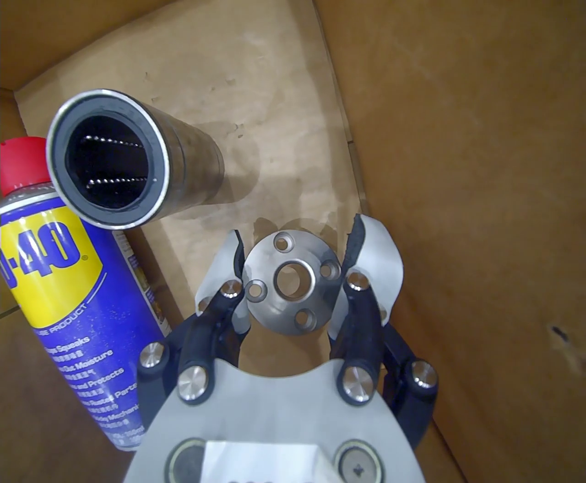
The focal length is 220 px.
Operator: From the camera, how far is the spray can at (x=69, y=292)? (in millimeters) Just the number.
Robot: 107
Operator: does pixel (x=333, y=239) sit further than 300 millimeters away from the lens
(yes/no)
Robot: No
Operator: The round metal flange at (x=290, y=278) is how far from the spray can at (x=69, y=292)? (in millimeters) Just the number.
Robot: 126
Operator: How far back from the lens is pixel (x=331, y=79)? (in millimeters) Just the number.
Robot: 130
